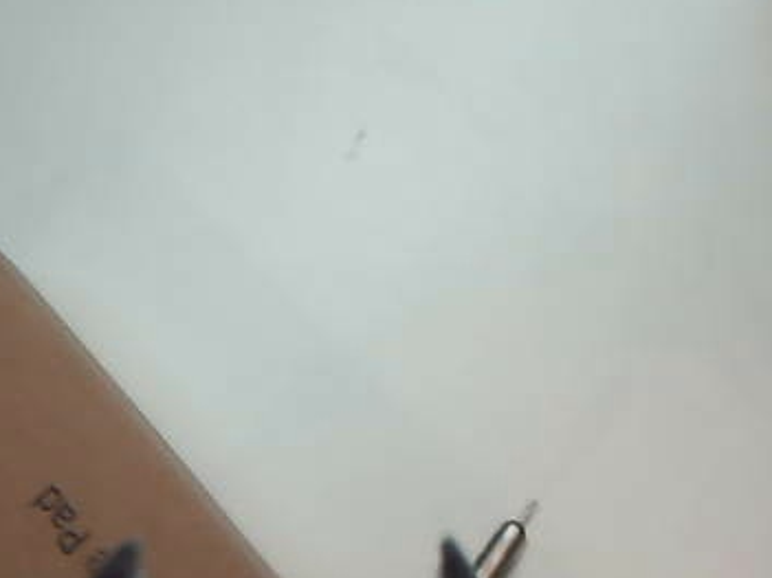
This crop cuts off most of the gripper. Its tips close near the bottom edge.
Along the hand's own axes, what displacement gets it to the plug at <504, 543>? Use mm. 42 millimeters right / 155 millimeters down / 135 millimeters forward
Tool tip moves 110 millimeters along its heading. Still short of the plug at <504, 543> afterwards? yes
